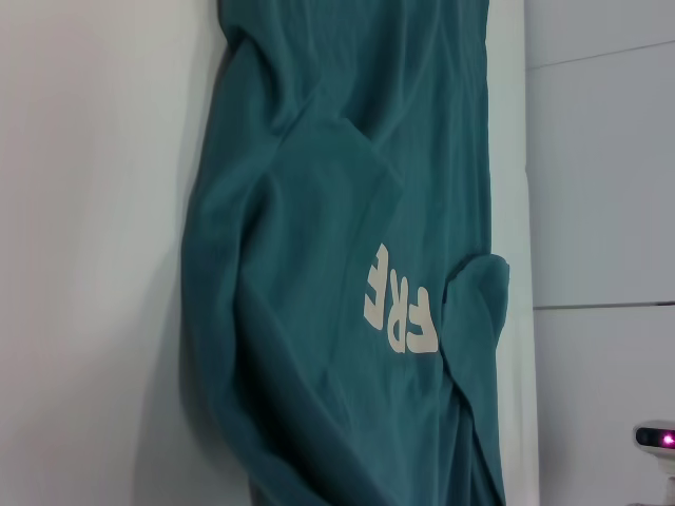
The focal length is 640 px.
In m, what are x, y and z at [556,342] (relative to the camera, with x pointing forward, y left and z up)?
(0.923, -0.322, -0.121)

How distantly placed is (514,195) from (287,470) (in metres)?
0.67

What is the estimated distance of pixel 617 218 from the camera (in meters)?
0.92

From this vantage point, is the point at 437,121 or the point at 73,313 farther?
the point at 437,121

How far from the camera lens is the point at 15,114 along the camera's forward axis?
16.5 cm

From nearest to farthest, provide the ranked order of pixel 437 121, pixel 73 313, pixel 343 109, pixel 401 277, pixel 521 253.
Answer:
pixel 73 313 < pixel 343 109 < pixel 401 277 < pixel 437 121 < pixel 521 253

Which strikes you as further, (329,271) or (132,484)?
(329,271)

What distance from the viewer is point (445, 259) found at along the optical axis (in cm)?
48.7

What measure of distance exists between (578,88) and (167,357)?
935 millimetres

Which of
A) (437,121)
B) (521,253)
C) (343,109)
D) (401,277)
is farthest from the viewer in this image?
(521,253)

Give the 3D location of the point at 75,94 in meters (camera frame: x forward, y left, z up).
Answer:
(0.183, 0.072, 0.046)

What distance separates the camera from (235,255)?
228 mm

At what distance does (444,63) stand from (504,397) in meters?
0.36

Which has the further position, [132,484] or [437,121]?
[437,121]

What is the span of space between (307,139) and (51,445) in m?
0.15

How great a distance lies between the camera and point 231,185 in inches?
8.98

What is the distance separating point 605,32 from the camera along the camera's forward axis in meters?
0.99

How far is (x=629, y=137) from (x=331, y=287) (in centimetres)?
79.8

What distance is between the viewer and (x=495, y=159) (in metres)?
0.73

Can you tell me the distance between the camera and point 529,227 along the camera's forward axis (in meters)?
0.97

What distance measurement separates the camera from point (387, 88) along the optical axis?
37.3 cm

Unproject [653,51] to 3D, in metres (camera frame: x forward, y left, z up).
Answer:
(0.953, -0.474, 0.304)

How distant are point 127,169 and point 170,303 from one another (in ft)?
0.15
